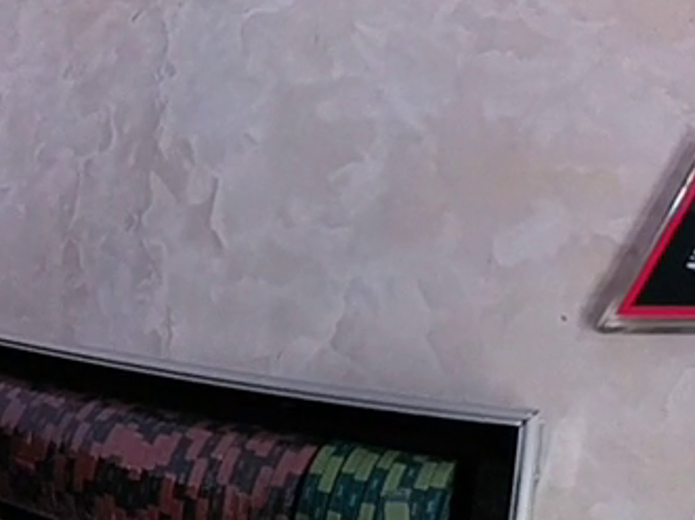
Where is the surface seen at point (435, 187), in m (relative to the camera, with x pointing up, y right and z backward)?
(0.022, 0.027, -0.227)

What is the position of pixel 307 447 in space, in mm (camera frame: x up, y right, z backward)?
(-44, -10, -172)

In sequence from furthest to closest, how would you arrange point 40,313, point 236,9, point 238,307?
1. point 236,9
2. point 40,313
3. point 238,307

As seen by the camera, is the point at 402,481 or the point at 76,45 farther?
the point at 76,45

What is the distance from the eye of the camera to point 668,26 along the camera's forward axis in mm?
222

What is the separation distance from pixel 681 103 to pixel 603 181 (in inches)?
1.48

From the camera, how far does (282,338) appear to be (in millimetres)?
224

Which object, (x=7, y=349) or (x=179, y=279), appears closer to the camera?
(x=7, y=349)

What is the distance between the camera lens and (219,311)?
0.768 feet

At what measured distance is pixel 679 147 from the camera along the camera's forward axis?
0.21 m

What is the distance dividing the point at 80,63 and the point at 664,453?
26.4 centimetres

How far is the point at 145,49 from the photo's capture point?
28.5 cm

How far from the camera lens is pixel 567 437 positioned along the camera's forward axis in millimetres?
190

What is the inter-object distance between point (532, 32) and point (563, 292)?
92 mm

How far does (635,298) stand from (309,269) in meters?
0.10

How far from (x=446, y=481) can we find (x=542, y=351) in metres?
0.06

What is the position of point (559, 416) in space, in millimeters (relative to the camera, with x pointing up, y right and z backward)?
(-43, 57, -193)

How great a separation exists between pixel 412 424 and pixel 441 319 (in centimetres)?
4.4

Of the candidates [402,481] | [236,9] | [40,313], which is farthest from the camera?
[236,9]

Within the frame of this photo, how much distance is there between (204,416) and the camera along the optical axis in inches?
7.53

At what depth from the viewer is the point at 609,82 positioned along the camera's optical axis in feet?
0.73

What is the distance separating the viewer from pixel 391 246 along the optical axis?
22.4 cm

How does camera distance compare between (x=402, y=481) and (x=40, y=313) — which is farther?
(x=40, y=313)
